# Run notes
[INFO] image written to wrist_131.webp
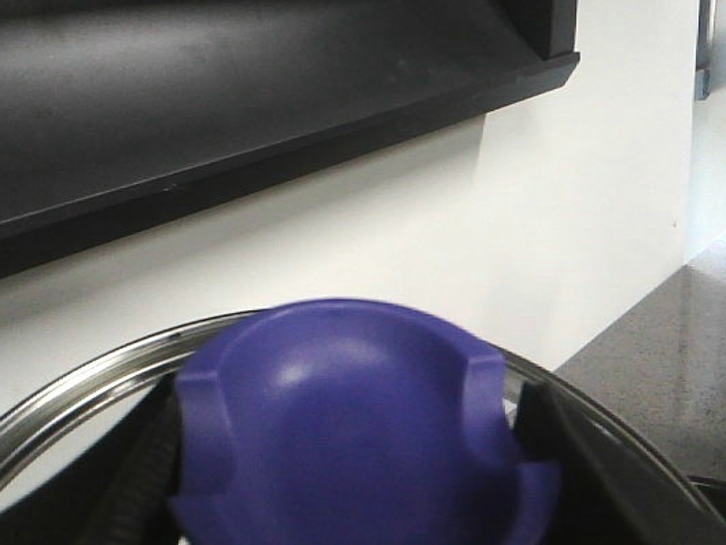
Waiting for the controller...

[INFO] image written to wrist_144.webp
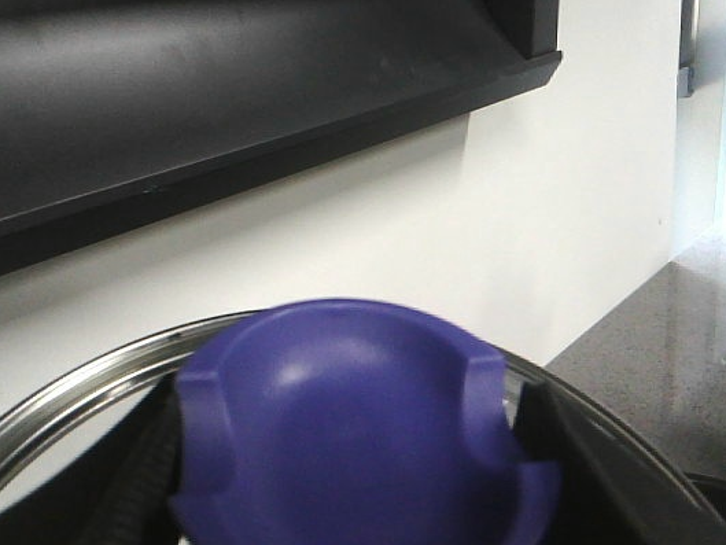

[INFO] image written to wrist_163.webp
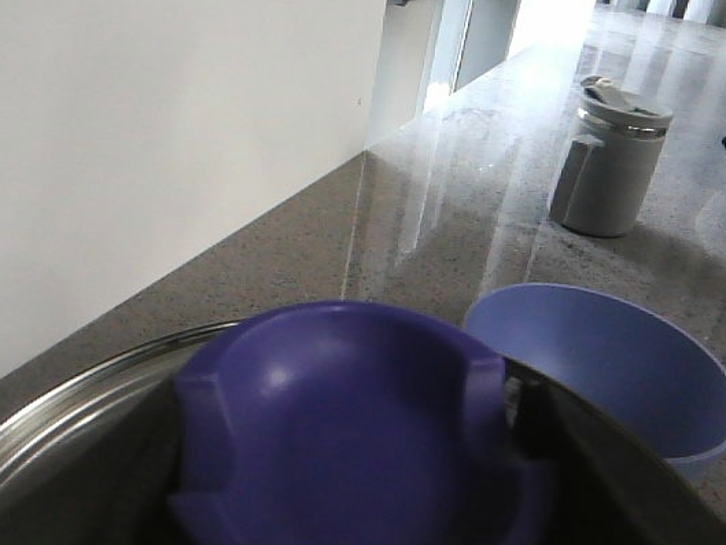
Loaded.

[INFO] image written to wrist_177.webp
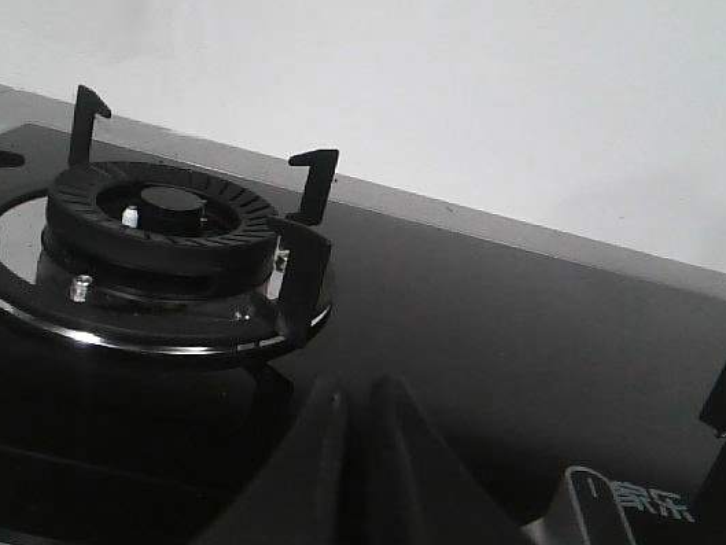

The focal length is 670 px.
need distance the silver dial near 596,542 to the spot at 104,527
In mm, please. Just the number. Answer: 135
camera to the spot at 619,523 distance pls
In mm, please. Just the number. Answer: 194
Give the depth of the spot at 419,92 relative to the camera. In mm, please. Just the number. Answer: 573
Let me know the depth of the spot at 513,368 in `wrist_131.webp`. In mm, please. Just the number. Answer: 178
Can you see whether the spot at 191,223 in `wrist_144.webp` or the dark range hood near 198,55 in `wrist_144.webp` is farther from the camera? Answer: spot at 191,223 in `wrist_144.webp`
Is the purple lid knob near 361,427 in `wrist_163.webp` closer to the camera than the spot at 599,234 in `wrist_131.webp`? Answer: Yes
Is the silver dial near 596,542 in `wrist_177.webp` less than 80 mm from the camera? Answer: No
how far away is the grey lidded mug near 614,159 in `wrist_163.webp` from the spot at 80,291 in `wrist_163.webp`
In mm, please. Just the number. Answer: 471
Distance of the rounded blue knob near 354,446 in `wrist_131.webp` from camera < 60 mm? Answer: No
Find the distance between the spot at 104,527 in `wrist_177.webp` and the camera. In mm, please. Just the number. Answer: 198
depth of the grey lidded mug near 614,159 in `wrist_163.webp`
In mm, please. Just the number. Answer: 626
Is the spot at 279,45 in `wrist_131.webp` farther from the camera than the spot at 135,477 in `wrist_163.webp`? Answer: Yes
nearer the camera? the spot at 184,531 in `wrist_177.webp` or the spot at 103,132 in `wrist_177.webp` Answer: spot at 184,531 in `wrist_177.webp`
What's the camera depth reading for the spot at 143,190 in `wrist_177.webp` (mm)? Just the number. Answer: 341
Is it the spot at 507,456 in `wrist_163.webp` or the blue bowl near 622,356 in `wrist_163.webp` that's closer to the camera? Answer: spot at 507,456 in `wrist_163.webp`
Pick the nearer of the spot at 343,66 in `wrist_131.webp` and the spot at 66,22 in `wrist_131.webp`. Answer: spot at 66,22 in `wrist_131.webp`
